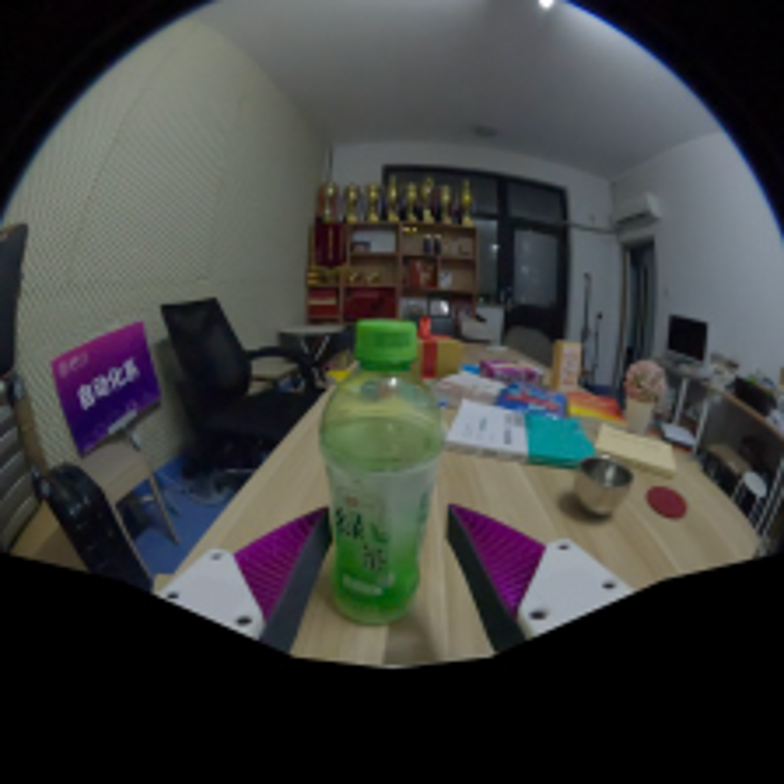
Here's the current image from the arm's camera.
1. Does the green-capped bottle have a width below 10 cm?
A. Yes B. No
A
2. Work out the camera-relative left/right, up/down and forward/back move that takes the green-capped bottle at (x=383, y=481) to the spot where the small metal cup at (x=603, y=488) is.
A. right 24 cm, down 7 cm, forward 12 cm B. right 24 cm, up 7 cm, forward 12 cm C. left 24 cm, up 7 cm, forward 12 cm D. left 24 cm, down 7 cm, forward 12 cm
A
